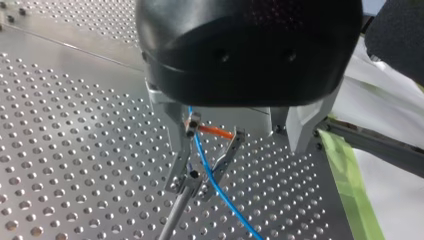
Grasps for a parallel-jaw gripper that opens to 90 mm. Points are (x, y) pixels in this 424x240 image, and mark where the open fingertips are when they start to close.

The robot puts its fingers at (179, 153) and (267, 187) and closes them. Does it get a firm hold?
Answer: No

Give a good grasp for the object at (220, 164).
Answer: [[198, 169], [236, 170]]

